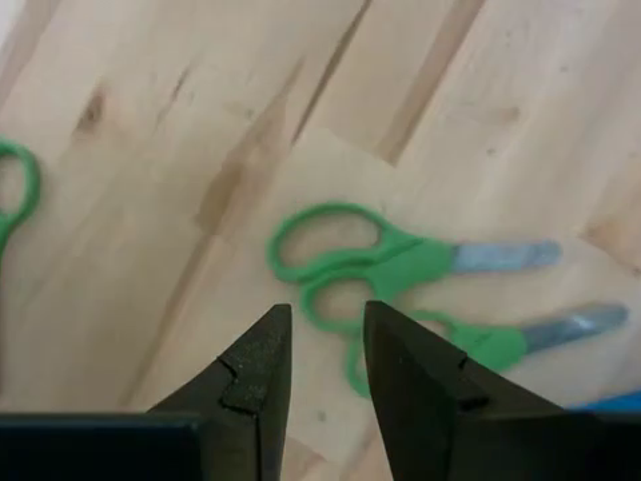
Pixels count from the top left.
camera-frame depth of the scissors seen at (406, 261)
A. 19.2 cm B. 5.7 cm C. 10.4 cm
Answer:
A
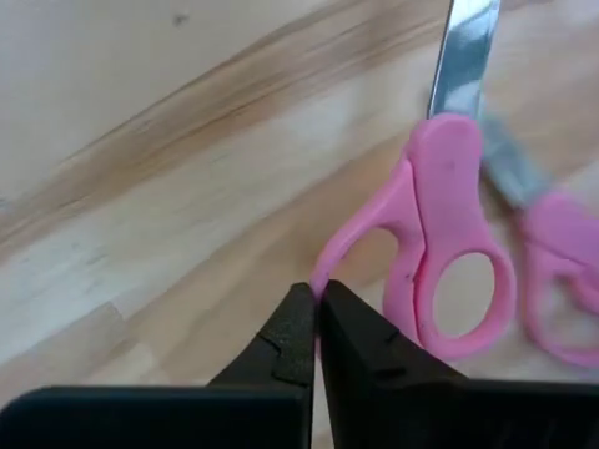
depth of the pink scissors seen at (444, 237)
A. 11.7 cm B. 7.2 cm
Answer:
A
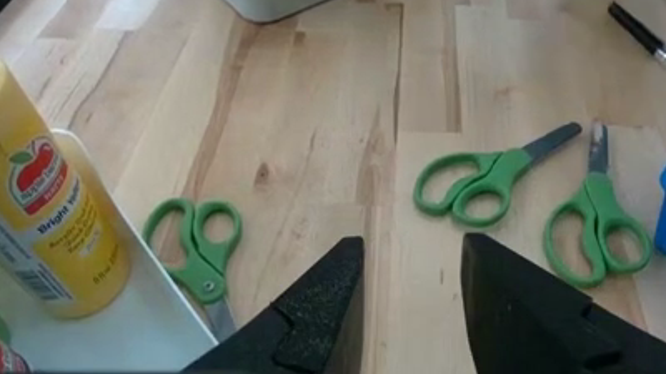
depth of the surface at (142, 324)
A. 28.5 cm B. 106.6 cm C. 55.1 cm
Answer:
A
